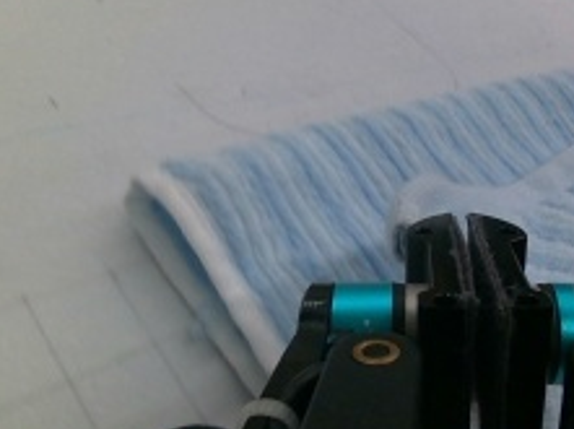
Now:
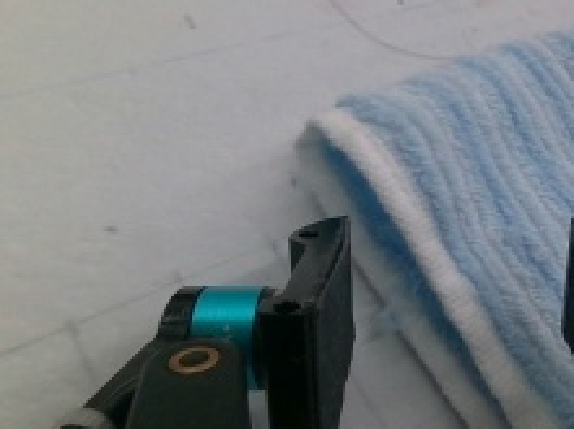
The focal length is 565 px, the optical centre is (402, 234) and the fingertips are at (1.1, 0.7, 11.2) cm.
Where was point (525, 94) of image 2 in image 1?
[320, 158]
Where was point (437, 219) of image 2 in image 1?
[232, 248]
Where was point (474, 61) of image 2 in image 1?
[279, 135]
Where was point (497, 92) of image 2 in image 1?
[294, 156]
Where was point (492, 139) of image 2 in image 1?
[287, 190]
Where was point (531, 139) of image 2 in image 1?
[324, 190]
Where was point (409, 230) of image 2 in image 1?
[205, 256]
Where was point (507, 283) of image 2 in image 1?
[291, 295]
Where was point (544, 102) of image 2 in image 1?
[336, 164]
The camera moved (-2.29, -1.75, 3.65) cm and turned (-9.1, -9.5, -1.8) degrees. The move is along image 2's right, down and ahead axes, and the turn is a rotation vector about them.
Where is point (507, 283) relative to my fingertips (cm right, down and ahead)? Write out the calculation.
Match in image 1: (291, 295)
Lens distortion: small
Without the rotation = (291, 295) rotated by (9.1, 9.5, 1.8) degrees = (386, 203)
Parallax in x = 386 - 507 = -121 px
Pixels from centre = 386 - 402 = -16 px
Depth = (focal length * move right - pixels from centre * move ahead) / parallax = (565 * (-2.29) - (-16) * 3.65) / (-121) = (-1293.85 - (-58.4)) / (-121) = -1235.45 / (-121) = 10.2 cm
Right of the camera = (x - centre x) * depth / focal length = (507 - 402) * 10.2 / 565 = 1.9 cm
Down from the camera = (y - centre y) * depth / focal length = (283 - 234) * 10.2 / 565 = 0.9 cm
From the fingertips = (right, down, depth) - fingertips = (1.9, 0.9, 10.2) - (1.1, 0.7, 11.2) = (0.8, 0.2, -1.0) cm
Would closing now pinch that exact spot? yes
